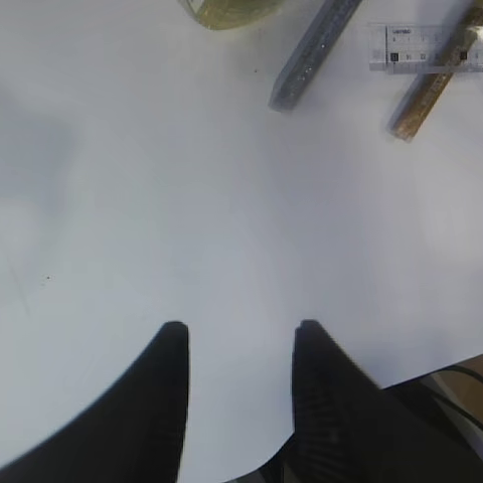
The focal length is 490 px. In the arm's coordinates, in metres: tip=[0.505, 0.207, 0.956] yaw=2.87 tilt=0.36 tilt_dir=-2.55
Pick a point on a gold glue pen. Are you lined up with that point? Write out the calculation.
Gold glue pen: pixel (432, 85)
Where the gripper would land: (166, 246)
Gap right in the picture: about 0.179 m
Gap up in the picture: about 0.104 m
Picture right, in the arm's axes = (cos(yaw), sin(yaw)) = (cos(2.87), sin(2.87)) = (-0.963, 0.268)
Picture up, in the arm's axes = (-sin(yaw), cos(yaw)) = (-0.268, -0.963)
Move = gap right * picture right + gap up * picture up = 0.179 * (-0.963, 0.268) + 0.104 * (-0.268, -0.963) = (-0.200, -0.052) m
Goal = tip + move = (0.505, 0.207) + (-0.200, -0.052) = (0.305, 0.155) m
Length of the move = sqrt((-0.200)^2 + (-0.052)^2) = 0.207 m
Lined up (within 0.02 m)? 0.207 >= 0.02, so no
